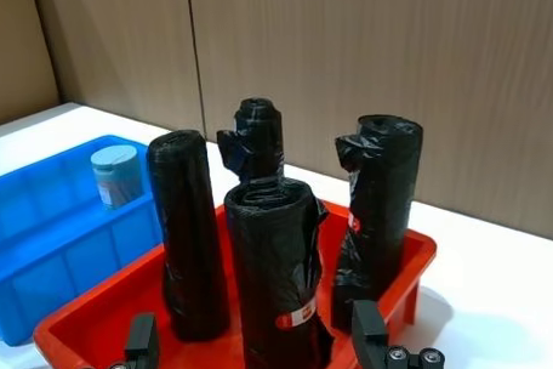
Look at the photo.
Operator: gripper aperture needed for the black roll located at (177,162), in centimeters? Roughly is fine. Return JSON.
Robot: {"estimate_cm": 4}
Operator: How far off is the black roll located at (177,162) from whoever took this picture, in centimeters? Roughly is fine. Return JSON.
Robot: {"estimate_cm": 31}
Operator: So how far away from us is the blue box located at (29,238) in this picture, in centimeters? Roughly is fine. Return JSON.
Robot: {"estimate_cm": 52}
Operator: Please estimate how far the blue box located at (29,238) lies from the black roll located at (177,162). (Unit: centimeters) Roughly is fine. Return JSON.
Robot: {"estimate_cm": 30}
